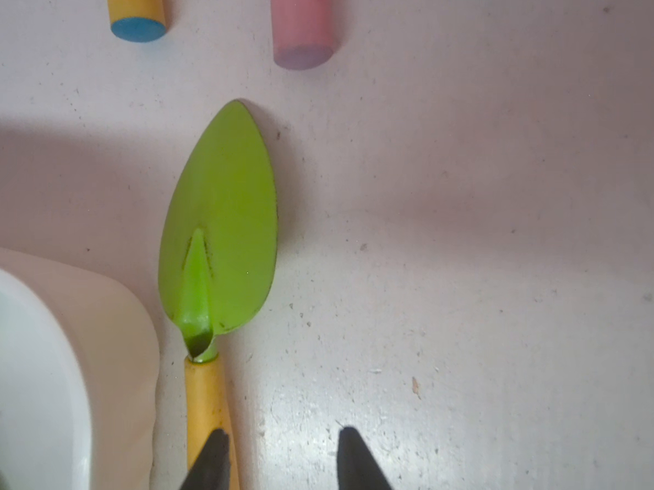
**Question:** Would panning the wrist camera slightly left bring the handle at (205,375) nearer the image centre?
**Answer:** yes

**Question:** Would cropping away the right half of the photo leave the pointed green shovel at (219,229) in it?
**Answer:** yes

